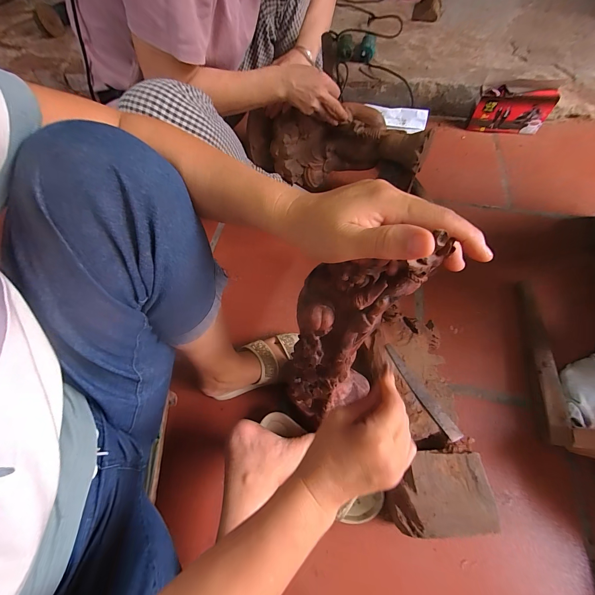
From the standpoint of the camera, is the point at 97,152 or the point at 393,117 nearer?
the point at 97,152

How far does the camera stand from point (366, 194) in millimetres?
199

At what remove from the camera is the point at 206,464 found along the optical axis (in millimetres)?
498

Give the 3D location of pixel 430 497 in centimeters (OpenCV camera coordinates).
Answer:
(18.5, 27.9, 40.1)

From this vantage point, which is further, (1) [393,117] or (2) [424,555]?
(1) [393,117]

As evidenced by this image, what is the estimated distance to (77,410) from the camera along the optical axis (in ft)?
0.95

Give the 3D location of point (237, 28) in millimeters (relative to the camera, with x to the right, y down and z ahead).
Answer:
(-108, -482, 517)

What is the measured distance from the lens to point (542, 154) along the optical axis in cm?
84.5

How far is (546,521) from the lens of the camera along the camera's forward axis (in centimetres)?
45.4

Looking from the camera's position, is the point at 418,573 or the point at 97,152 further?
the point at 418,573

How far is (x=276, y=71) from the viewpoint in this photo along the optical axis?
53.0 cm

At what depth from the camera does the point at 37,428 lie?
210mm

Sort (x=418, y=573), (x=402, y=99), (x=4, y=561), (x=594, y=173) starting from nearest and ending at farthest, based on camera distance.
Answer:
(x=4, y=561) < (x=418, y=573) < (x=594, y=173) < (x=402, y=99)

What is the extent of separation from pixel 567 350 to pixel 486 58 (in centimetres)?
109.9

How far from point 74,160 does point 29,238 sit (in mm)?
68

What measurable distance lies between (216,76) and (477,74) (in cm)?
84.3

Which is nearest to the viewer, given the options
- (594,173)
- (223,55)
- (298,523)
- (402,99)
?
(298,523)

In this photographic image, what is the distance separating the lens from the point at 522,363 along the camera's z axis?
561 mm

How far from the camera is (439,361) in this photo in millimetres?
502

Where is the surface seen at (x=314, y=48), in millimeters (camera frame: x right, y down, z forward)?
(36, -542, 627)

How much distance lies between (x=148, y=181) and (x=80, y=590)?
0.39 meters

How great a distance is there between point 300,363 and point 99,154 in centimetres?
27.3

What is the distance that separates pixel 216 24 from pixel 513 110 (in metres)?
0.86
